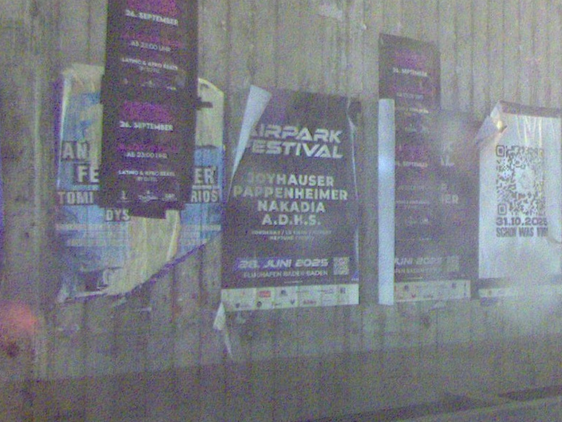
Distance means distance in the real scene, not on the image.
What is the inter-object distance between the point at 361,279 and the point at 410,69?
0.92m

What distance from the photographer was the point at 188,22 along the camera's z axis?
2.68 metres

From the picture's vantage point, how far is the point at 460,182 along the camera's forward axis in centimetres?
321

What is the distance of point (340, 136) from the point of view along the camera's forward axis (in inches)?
116

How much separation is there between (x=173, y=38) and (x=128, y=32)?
17 cm

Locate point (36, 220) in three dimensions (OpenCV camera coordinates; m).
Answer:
(-0.80, 0.03, 2.49)

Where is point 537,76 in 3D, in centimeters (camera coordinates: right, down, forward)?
(129, -65, 346)

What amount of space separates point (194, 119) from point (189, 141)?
0.32 ft

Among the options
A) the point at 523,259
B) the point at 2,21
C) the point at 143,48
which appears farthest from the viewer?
the point at 523,259

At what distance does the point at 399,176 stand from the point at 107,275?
1.28 metres

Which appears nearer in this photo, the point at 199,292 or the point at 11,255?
the point at 11,255

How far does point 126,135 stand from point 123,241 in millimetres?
358

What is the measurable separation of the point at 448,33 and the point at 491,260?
3.42ft

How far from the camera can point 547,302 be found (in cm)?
346

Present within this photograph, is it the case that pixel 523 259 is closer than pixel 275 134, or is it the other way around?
pixel 275 134

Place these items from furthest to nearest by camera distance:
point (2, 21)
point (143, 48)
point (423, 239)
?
point (423, 239)
point (143, 48)
point (2, 21)

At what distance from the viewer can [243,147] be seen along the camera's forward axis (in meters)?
2.82

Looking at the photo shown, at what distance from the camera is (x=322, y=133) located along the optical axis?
295 cm

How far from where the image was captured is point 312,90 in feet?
9.52

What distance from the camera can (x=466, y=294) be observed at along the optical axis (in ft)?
10.6

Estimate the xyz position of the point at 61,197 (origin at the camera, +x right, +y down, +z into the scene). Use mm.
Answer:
(-724, -41, 2516)

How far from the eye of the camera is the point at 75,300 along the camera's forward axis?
8.25 ft

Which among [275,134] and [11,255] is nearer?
[11,255]
